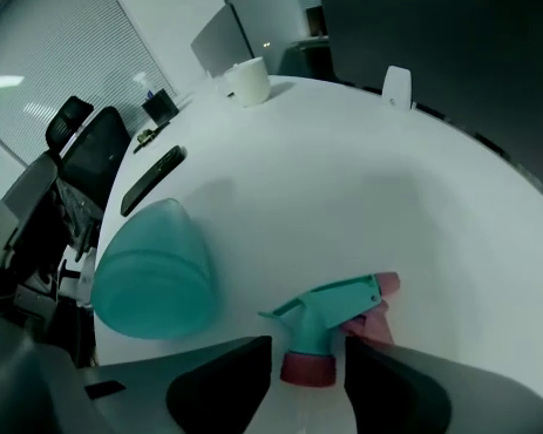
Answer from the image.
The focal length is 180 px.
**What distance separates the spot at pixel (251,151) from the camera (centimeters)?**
Depth: 24.5 cm.

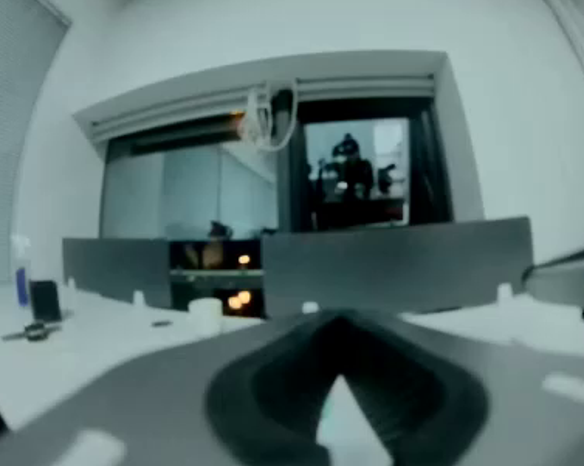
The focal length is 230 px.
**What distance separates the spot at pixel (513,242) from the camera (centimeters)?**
Depth: 48.2 cm.

